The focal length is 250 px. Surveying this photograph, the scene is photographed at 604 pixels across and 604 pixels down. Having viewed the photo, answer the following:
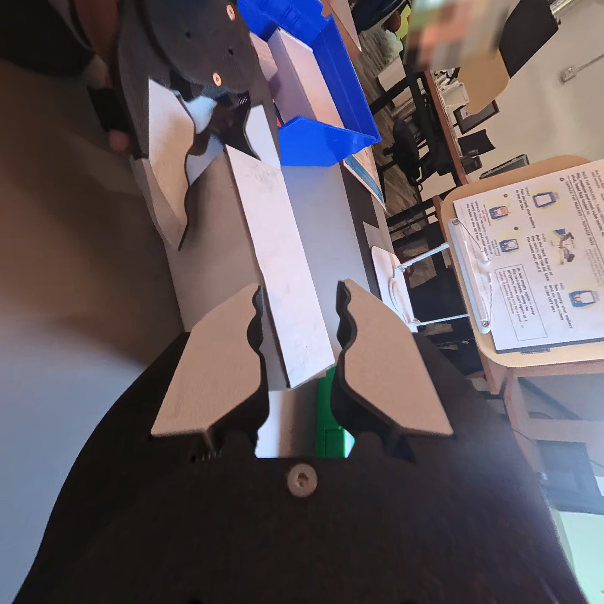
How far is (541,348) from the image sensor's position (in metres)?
0.410

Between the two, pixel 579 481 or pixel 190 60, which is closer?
pixel 190 60

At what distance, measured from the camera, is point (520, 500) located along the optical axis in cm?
5.0

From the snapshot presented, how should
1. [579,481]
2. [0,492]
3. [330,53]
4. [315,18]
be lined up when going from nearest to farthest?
[0,492]
[315,18]
[330,53]
[579,481]

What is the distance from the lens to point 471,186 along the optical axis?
481mm

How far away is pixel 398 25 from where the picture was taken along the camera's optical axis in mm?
4477

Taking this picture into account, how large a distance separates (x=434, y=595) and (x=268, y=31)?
1.869 ft

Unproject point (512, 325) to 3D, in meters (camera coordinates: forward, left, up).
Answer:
(0.426, -0.355, -0.039)

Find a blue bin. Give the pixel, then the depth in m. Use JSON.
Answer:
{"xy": [345, 74], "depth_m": 0.441}

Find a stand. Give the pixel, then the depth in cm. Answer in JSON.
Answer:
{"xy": [539, 254], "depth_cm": 42.8}

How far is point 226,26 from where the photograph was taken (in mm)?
158

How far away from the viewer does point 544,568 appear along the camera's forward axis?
4.2 cm

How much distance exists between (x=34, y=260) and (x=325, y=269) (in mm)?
319

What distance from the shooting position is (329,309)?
383mm

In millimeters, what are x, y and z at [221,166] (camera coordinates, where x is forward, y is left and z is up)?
(159, 50, 85)

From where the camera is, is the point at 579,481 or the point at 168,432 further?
the point at 579,481

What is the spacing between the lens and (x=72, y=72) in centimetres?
19.9

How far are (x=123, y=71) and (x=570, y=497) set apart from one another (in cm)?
291.6

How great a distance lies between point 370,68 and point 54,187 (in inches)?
216.67
